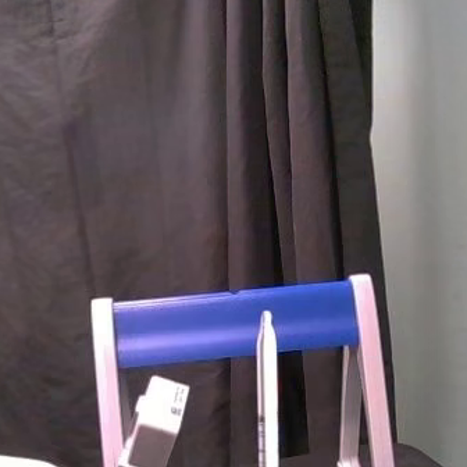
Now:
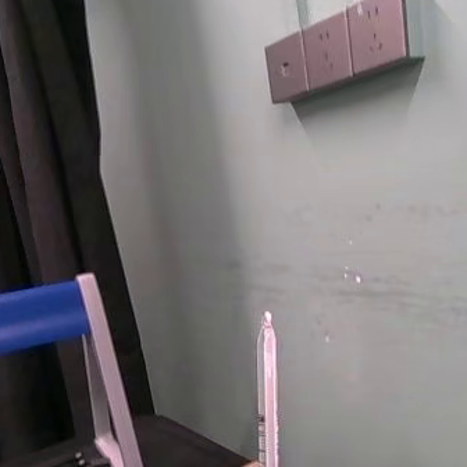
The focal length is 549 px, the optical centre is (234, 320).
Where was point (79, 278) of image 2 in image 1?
[354, 280]
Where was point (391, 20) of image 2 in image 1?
out of view
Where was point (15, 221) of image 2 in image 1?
[274, 213]
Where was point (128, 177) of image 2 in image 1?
[392, 172]
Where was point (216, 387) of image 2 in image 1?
out of view
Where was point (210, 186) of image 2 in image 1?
out of view
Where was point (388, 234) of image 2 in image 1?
out of view
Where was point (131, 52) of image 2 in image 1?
[416, 31]
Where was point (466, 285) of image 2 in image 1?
out of view
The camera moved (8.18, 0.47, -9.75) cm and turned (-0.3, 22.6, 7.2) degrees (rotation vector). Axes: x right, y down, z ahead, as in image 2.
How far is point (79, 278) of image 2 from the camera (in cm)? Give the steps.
Match in image 1: (354, 280)
Lens distortion: small
Corrected for the turn = (354, 280) rotated by (0.3, -22.6, -7.2) degrees = (129, 276)
Shift in x = 129 − 79 = 50 px
Pixels from centre = 129 − 234 = -105 px
Depth = (focal length × move right − pixels from centre × move ahead) ÷ shift = (549 × 8.18 − (-105) × (-9.75)) ÷ 50 = (4490.82 − 1023.75) ÷ 50 = 3467.07 ÷ 50 = 69.3 cm
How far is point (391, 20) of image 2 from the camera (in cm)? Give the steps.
Match in image 1: out of view, so can't triangulate
Depth ≈ 66.3 cm
